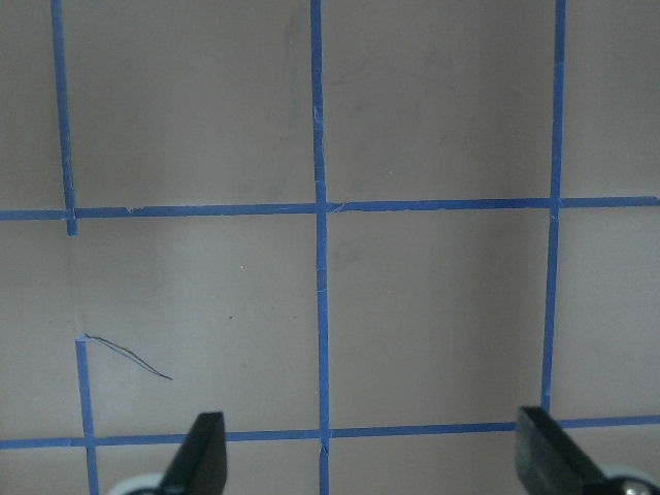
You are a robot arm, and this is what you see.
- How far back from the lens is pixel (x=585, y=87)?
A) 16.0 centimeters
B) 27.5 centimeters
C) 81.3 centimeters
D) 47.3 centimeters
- D) 47.3 centimeters
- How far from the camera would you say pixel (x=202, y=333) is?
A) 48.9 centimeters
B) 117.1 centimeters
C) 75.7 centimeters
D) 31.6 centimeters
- A) 48.9 centimeters
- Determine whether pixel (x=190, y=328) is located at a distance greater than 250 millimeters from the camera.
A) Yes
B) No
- A) Yes
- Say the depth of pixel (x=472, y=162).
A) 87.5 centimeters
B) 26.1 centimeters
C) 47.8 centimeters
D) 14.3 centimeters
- C) 47.8 centimeters
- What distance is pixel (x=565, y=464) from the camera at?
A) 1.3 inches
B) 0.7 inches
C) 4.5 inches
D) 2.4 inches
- C) 4.5 inches
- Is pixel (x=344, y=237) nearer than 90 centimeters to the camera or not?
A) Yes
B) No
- A) Yes
